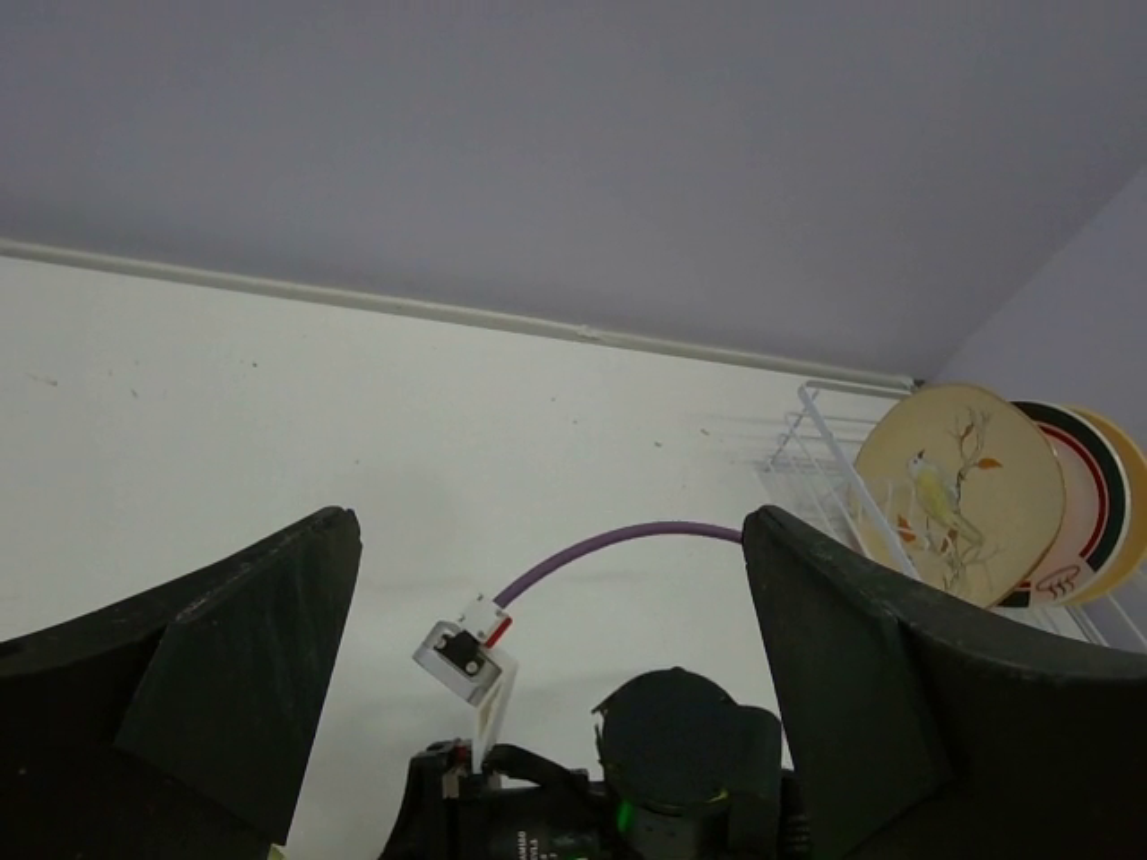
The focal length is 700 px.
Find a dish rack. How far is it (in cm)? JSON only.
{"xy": [810, 479], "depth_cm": 75.1}
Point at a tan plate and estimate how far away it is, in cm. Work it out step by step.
Pixel: (961, 473)
Edge pixels: (915, 395), (1025, 576)
Size in pixels = sqrt((1025 - 915)^2 + (576 - 395)^2) = 212 px
Real size ≈ 18.2 cm
Depth = focal length * real size / size in pixels = 700 * 18.2 / 212 = 60.1 cm
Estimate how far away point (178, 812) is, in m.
0.084
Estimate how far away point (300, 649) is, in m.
0.120
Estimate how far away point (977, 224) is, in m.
0.810
